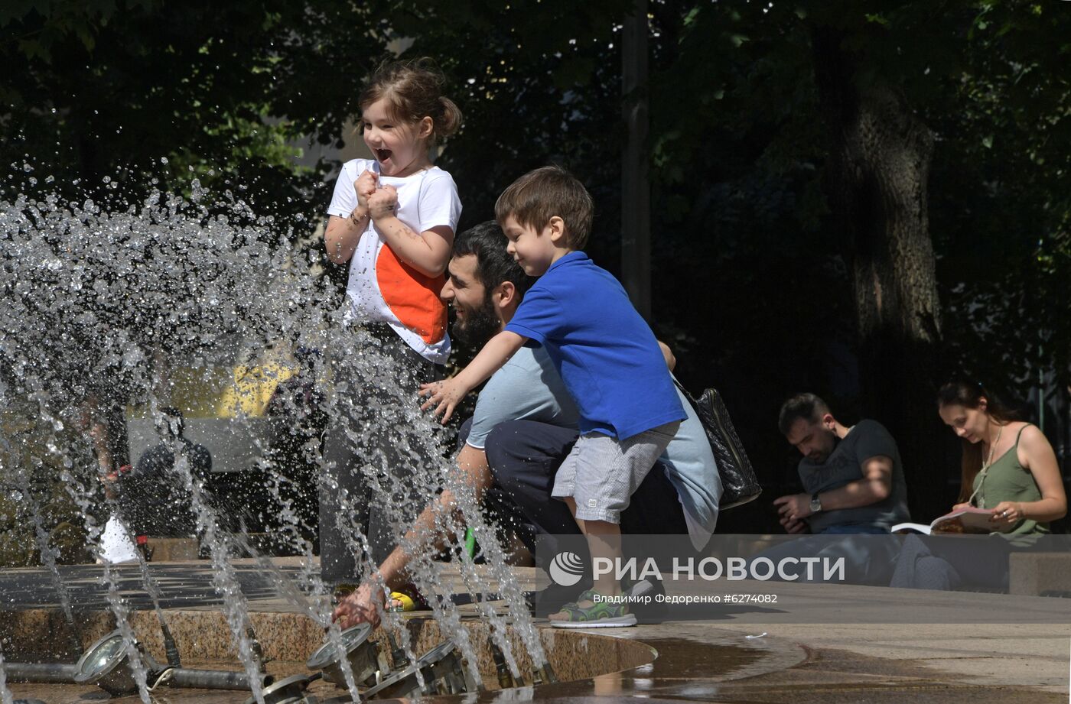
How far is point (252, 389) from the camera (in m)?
11.055
